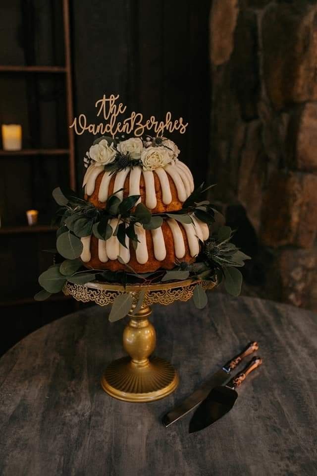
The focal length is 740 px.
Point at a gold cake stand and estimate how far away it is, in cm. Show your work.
Position in the image: (138, 337)
Opposite edges: (135, 285), (141, 400)
Size in pixels = sqrt((141 - 135)^2 + (400 - 285)^2) = 115 px
Real size ≈ 21.6 cm
Distance = focal length * real size / size in pixels = 740 * 21.6 / 115 = 139.0 cm
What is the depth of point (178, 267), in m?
1.35
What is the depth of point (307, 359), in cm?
148.1
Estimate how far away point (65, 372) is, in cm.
143.8
